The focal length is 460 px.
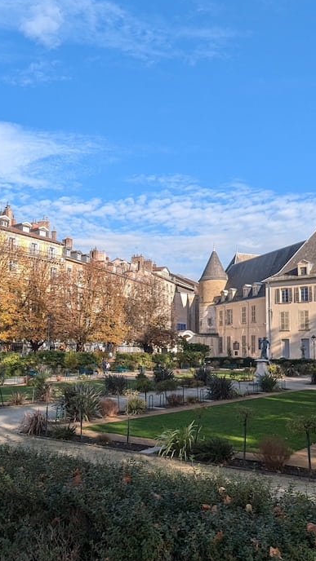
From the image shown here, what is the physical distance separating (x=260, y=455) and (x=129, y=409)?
23.1 feet

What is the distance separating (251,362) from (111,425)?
1443 inches

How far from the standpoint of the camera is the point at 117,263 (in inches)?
3137

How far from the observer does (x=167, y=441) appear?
10037 millimetres

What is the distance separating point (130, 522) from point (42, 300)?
37340mm

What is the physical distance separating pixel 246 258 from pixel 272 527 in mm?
75162

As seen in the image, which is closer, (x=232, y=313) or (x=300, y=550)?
(x=300, y=550)

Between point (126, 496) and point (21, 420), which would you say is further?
point (21, 420)

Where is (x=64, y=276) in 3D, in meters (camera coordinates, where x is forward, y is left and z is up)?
(48.02, 9.78, 0.34)

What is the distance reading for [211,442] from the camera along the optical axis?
986 centimetres

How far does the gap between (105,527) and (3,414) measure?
563 inches

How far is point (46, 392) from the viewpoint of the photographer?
63.3 feet

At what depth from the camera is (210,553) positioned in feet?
8.88

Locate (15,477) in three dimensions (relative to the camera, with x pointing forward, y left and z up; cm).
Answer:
(427, 135, -187)

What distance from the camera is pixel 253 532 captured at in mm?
2930

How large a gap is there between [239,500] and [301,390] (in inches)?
924

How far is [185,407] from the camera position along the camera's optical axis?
18346 millimetres

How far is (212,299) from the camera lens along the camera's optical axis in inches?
2911

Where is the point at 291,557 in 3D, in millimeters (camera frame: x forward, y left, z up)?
(2574, -761, -1583)

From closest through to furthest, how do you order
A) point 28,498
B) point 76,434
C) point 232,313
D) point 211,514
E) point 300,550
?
1. point 300,550
2. point 211,514
3. point 28,498
4. point 76,434
5. point 232,313

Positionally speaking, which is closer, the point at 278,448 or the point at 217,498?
the point at 217,498

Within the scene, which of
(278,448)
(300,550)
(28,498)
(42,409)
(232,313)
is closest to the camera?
(300,550)

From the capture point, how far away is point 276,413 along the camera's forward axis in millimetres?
16300
